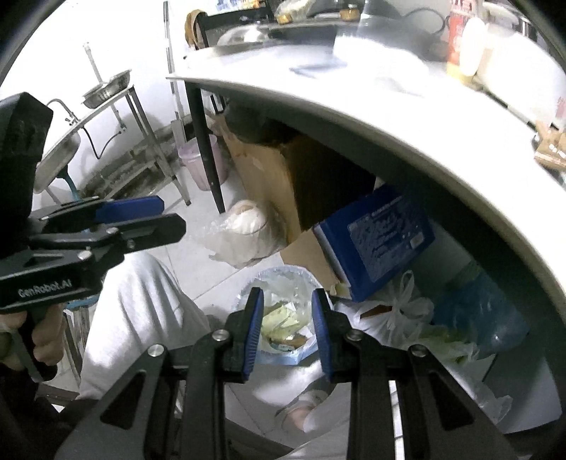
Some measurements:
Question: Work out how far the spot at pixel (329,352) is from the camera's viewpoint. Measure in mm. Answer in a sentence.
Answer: The depth is 69 millimeters.

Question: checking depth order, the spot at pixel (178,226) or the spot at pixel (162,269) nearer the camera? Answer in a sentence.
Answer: The spot at pixel (178,226) is nearer the lens.

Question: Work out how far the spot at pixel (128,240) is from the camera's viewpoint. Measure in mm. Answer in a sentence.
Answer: I'd say 93 millimeters.

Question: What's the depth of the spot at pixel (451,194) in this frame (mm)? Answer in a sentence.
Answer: The camera is 78 millimeters from the spot at pixel (451,194).

